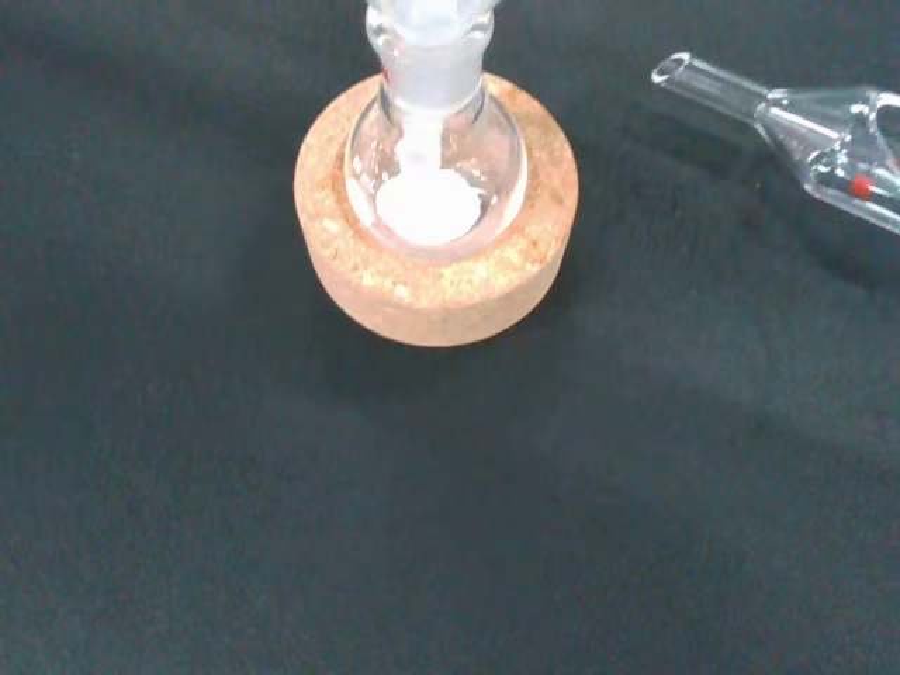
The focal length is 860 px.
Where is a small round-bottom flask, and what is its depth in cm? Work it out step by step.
Location: (436, 162)
Edge pixels: (355, 127), (521, 138)
Size in the image = sqrt((521 - 355)^2 + (138 - 127)^2) = 166 px
True size ≈ 4.5 cm
Depth = focal length * true size / size in the image = 860 * 4.5 / 166 = 23.3 cm
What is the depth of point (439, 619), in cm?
22.1
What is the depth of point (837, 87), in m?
0.292
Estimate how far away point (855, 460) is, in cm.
24.1
